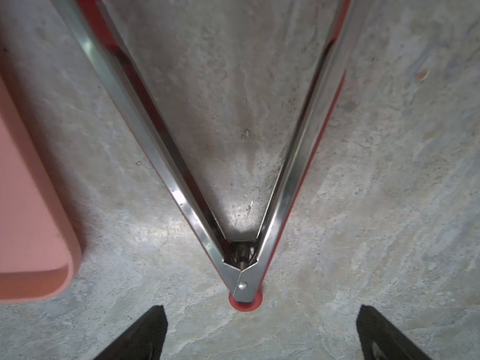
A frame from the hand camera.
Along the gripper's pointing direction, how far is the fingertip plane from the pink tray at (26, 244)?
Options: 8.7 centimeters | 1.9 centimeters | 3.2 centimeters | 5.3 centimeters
3.2 centimeters
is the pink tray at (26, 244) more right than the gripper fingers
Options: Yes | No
No
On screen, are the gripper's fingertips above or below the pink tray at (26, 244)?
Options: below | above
below
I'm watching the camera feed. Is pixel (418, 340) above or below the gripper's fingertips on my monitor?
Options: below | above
below
